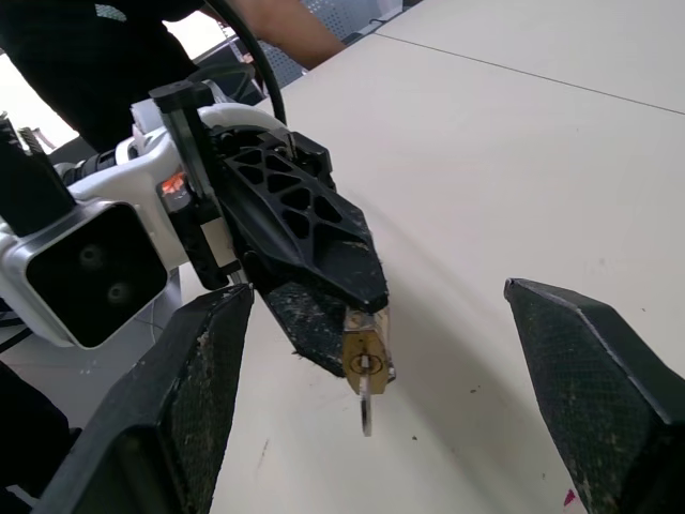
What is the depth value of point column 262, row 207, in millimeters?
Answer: approx. 117 millimeters
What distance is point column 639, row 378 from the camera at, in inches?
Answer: approx. 2.4 inches
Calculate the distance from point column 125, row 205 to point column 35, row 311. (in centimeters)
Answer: approx. 3.9 centimeters
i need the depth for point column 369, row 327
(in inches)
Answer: approx. 3.8 inches
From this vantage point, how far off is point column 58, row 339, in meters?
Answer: approx. 0.126 meters
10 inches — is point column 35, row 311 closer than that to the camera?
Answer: yes
